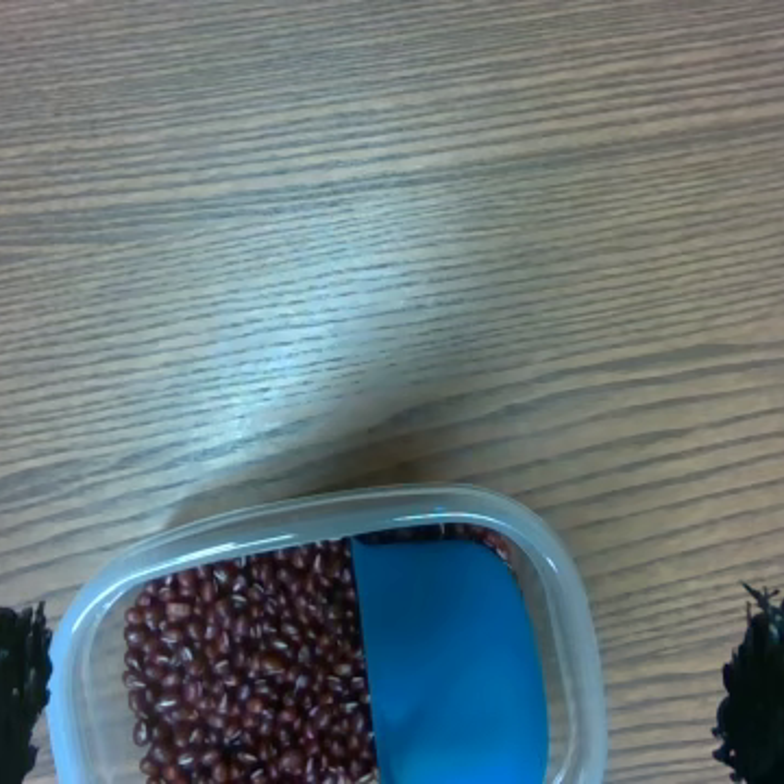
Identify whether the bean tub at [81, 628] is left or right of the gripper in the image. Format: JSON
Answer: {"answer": "left"}
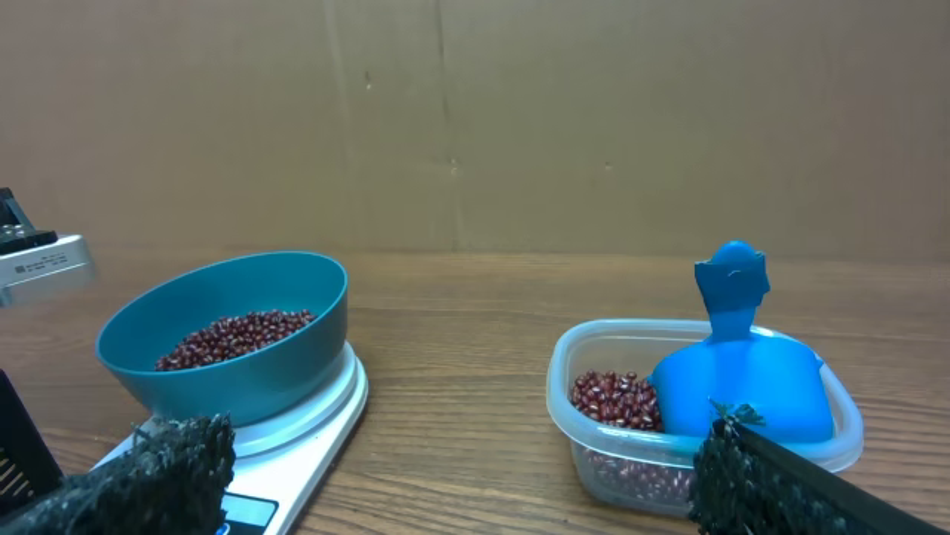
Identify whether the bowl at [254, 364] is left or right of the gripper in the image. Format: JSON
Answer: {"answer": "left"}
